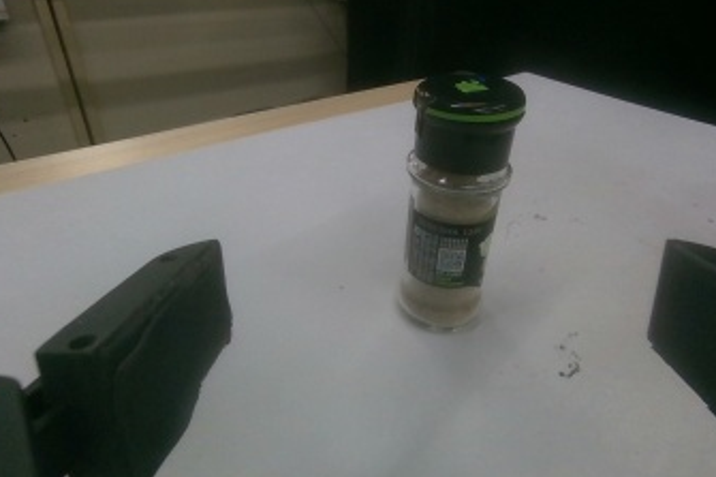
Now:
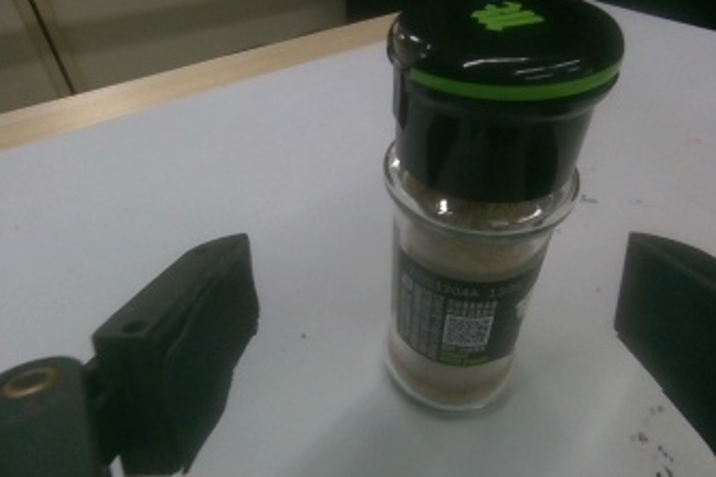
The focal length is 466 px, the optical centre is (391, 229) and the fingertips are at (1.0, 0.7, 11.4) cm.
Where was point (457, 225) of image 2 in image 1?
[447, 188]
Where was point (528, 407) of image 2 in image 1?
[491, 329]
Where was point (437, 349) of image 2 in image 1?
[433, 275]
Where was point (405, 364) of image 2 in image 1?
[412, 295]
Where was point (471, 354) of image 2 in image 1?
[453, 277]
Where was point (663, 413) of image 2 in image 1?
[577, 336]
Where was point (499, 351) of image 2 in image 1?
[470, 281]
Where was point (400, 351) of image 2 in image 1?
[409, 286]
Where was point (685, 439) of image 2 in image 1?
[588, 349]
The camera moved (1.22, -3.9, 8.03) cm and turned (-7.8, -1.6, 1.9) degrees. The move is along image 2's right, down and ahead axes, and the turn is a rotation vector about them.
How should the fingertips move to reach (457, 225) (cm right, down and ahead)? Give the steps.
In image 1: (447, 188)
Lens distortion: small
Corrected for the turn = (447, 188) rotated by (7.8, 1.6, -1.9) degrees = (459, 120)
Parallax in y = 120 − 225 = -105 px
Pixels from centre = 120 − 229 = -109 px
Depth = (focal length × move down − pixels from centre × move ahead) / parallax = (466 × (-3.9) − (-109) × 8.03) / (-105) = (-1817.4 − (-875.27)) / (-105) = -942.13 / (-105) = 9.0 cm
Right of the camera = (x − centre x) × depth / focal length = (457 − 391) × 9.0 / 466 = 1.3 cm
Down from the camera = (y − centre y) × depth / focal length = (225 − 229) × 9.0 / 466 = -0.1 cm
From the fingertips = (right, down, depth) − fingertips = (1.3, -0.1, 9.0) − (1.0, 0.7, 11.4) = (0.3, -0.8, -2.4) cm
Between the fingers? maybe
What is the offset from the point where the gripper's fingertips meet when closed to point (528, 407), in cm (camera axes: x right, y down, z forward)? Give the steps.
In image 1: (491, 329)
Lens distortion: small
Corrected for the turn = (491, 329) rotated by (7.8, 1.6, -1.9) degrees = (505, 261)
Parallax in y = 261 − 407 = -146 px
Pixels from centre = 261 − 229 = 32 px
Depth = (focal length × move down − pixels from centre × move ahead) / parallax = (466 × (-3.9) − 32 × 8.03) / (-146) = (-1817.4 − 256.96) / (-146) = -2074.36 / (-146) = 14.2 cm
Right of the camera = (x − centre x) × depth / focal length = (528 − 391) × 14.2 / 466 = 4.2 cm
Down from the camera = (y − centre y) × depth / focal length = (407 − 229) × 14.2 / 466 = 5.4 cm
From the fingertips = (right, down, depth) − fingertips = (4.2, 5.4, 14.2) − (1.0, 0.7, 11.4) = (3.2, 4.7, 2.8) cm
Between the fingers? no
